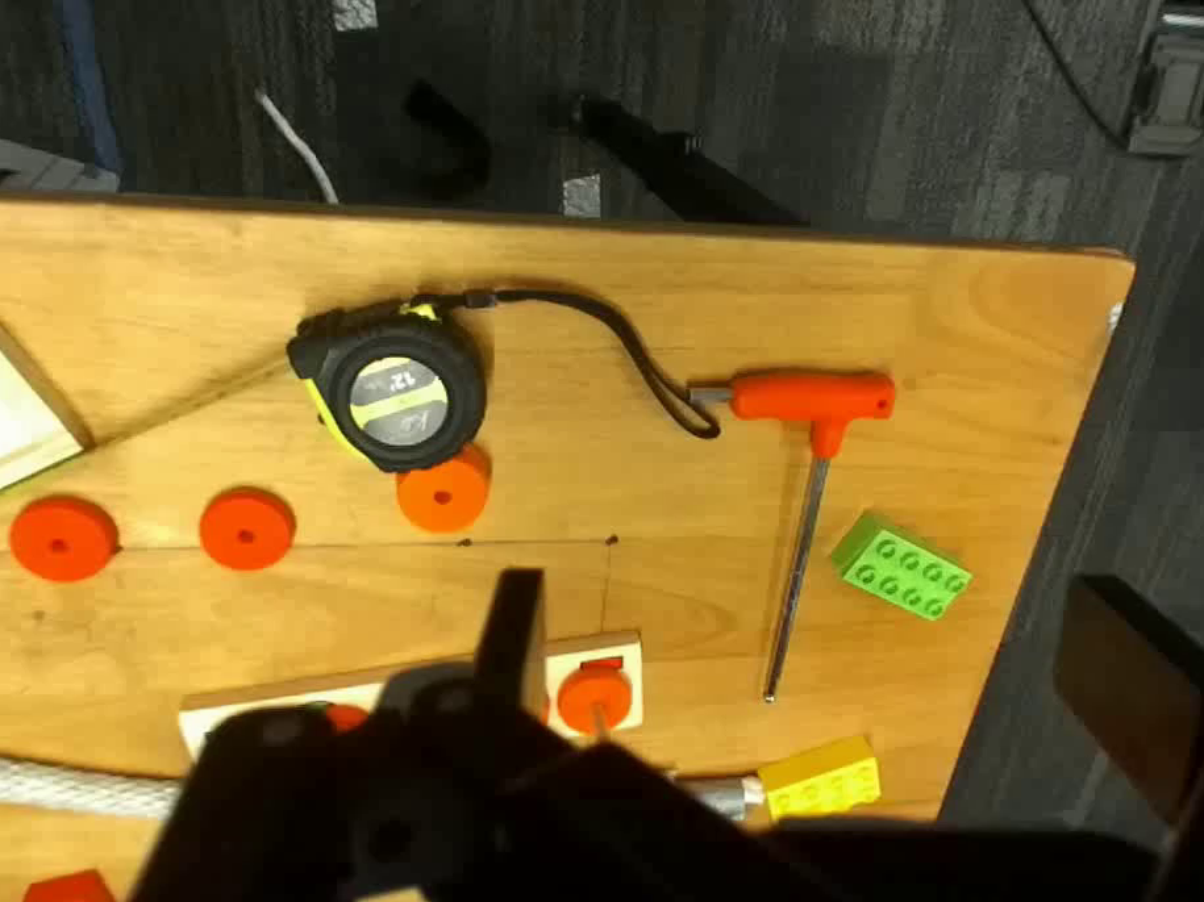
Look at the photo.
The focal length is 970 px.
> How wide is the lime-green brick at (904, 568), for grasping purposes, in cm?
3.7
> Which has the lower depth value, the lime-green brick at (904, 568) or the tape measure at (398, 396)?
tape measure
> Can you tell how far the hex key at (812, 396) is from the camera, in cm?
42.3
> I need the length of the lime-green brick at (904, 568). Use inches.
2.7
